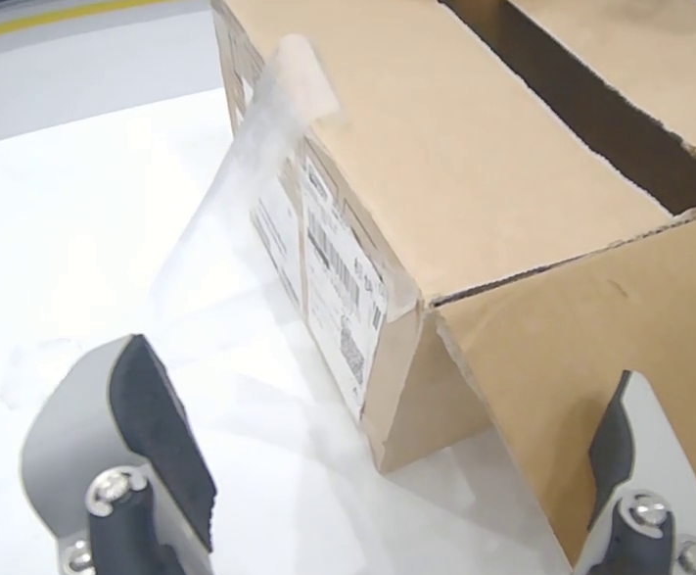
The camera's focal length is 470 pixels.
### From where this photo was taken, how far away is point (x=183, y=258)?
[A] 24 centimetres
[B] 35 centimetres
B

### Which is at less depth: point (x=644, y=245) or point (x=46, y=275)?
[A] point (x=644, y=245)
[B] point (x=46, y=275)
A

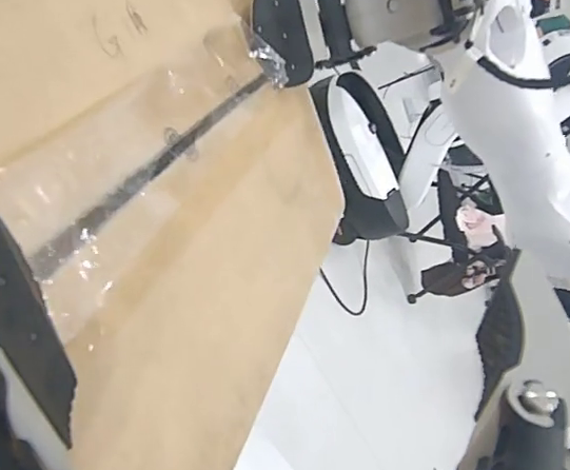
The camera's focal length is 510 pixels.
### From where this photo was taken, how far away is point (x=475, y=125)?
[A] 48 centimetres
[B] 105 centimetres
A

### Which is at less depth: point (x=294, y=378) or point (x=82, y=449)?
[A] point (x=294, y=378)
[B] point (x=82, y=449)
B

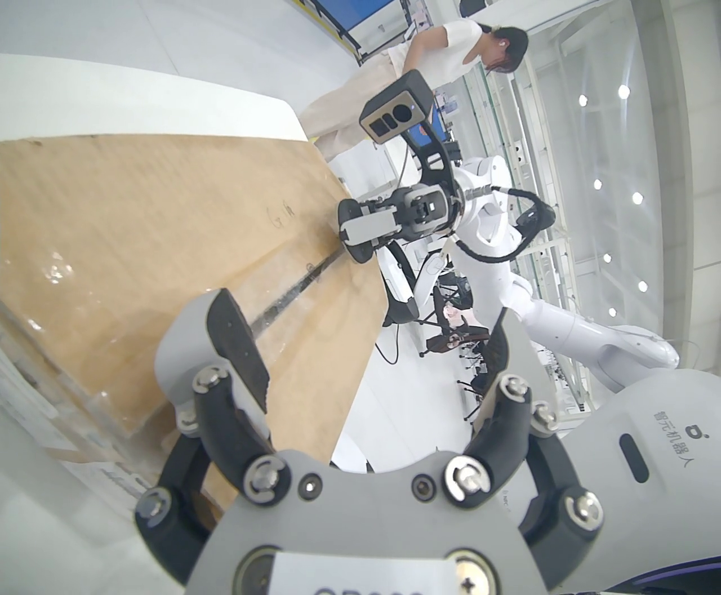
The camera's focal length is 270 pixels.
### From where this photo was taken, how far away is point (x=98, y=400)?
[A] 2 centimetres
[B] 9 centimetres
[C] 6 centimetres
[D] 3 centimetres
B

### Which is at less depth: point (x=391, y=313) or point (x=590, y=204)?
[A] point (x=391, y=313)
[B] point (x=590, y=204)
A

